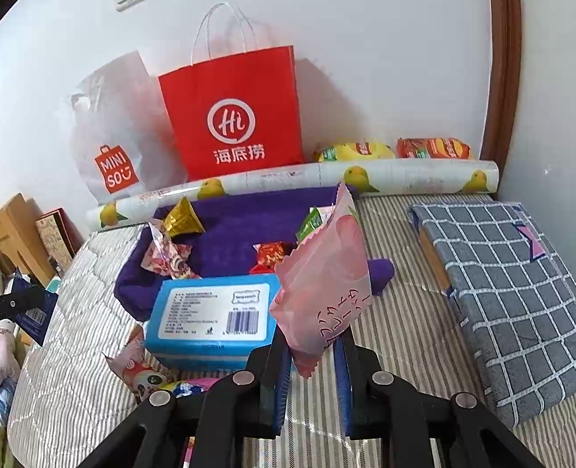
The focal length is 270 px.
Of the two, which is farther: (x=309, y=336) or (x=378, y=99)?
(x=378, y=99)

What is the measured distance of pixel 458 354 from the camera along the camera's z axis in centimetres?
23.2

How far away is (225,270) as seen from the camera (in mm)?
375

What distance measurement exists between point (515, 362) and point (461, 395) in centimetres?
22.7

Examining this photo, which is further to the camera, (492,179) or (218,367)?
(492,179)

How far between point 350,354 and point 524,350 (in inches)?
10.17

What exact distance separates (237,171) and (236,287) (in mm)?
287

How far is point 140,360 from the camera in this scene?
225 millimetres

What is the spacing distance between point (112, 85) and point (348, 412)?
0.538m

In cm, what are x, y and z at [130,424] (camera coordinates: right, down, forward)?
(-4.5, 4.9, 5.1)

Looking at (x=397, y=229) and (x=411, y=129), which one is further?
(x=411, y=129)

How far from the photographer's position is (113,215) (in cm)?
48.7

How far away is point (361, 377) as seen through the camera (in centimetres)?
7.5

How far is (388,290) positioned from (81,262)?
0.584 m

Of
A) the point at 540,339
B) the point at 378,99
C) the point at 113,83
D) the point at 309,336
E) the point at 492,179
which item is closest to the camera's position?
the point at 309,336

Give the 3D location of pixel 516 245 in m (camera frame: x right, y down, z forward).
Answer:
(0.334, 0.010, 0.299)

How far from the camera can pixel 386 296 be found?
31.0cm

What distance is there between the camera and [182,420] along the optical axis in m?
0.059

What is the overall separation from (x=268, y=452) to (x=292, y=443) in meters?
0.025

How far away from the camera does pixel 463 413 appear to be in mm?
50

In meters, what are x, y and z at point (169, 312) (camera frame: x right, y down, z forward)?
(-0.126, 0.079, 0.258)

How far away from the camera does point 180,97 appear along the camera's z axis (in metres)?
0.405

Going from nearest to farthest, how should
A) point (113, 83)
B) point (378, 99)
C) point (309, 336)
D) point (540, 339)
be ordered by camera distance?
1. point (309, 336)
2. point (540, 339)
3. point (113, 83)
4. point (378, 99)
